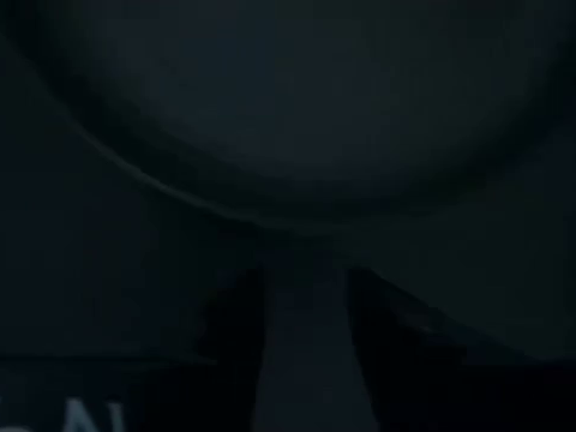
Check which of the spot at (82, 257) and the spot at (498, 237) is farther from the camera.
the spot at (498, 237)
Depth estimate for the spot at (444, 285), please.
18.4 centimeters
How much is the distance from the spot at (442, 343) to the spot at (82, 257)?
14.3 centimeters
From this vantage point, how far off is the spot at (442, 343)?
6.5 centimeters
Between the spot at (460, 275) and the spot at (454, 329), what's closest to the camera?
the spot at (454, 329)
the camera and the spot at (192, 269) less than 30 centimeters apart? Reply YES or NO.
YES
